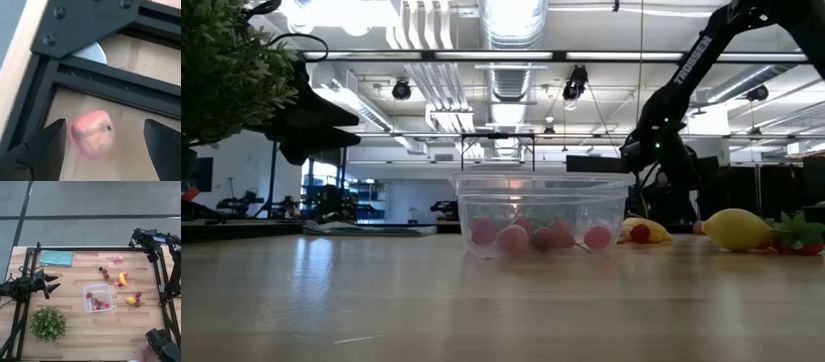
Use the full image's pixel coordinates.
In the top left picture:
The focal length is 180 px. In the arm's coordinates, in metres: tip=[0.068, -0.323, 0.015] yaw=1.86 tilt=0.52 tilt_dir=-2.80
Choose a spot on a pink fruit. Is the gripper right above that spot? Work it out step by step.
Pink fruit: pixel (92, 134)
Spot straight below the gripper: (110, 127)
Error right in the picture ≈ -0.012 m
Error up in the picture ≈ -0.004 m
Picture right, in the arm's axes = (cos(yaw), sin(yaw)) = (cos(1.86), sin(1.86)) = (-0.285, 0.958)
Picture up, in the arm's axes = (-sin(yaw), cos(yaw)) = (-0.958, -0.285)
Move = error right × picture right + error up × picture up = -0.012 × (-0.285, 0.958) + (-0.004) × (-0.958, -0.285) = (0.007, -0.010) m
New position = tip + move = (0.068, -0.323) + (0.007, -0.010) = (0.075, -0.333) m
Distance to move = √(0.007² + (-0.010)²) = 0.012 m
Lined up (within 0.02 m)? 0.012 < 0.02, so yes
